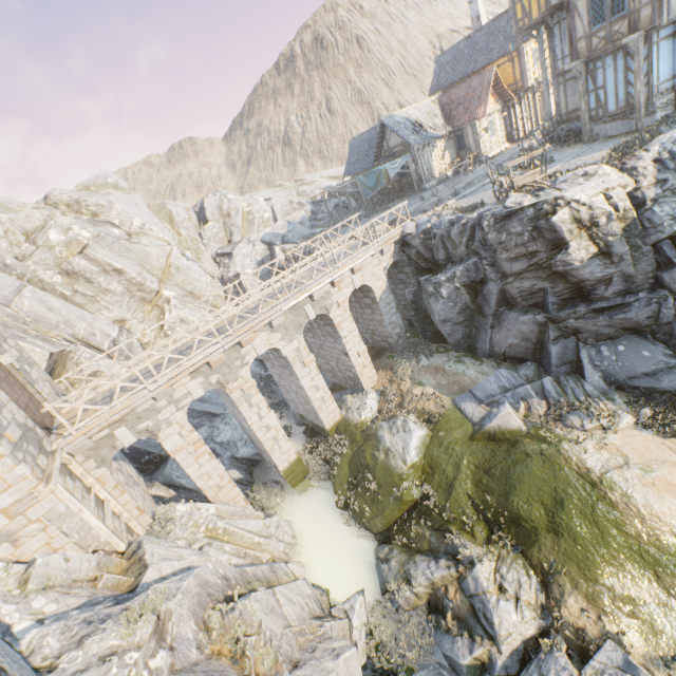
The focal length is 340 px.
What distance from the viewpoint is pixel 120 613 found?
6.77 metres

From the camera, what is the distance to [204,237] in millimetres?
33438

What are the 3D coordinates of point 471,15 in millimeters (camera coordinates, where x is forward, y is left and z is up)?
(30453, -12039, 29073)

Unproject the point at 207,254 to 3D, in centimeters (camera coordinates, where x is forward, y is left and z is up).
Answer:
(3238, 1249, 804)

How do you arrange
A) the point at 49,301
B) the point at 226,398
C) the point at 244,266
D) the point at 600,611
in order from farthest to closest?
the point at 244,266, the point at 49,301, the point at 226,398, the point at 600,611

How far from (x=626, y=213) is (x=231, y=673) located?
1738cm

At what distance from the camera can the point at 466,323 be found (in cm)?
1711

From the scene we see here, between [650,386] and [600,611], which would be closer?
[600,611]

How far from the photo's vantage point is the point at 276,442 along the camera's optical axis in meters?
15.8

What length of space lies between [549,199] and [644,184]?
3077mm

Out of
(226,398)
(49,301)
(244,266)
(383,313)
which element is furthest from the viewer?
(244,266)

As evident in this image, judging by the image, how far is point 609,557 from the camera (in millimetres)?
9391

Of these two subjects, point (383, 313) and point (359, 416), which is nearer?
point (359, 416)

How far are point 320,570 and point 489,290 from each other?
13.6m

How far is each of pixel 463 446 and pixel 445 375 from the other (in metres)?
4.17

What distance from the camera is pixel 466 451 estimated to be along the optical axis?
13.5 meters

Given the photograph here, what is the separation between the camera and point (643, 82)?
53.5ft

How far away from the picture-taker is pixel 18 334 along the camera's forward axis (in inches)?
664

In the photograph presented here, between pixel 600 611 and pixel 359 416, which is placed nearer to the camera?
pixel 600 611

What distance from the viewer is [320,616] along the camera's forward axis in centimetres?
1020

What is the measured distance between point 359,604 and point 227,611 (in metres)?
5.42

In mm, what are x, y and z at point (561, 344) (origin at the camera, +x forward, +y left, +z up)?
(14391, -9511, -292)

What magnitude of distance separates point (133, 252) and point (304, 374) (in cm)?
2003
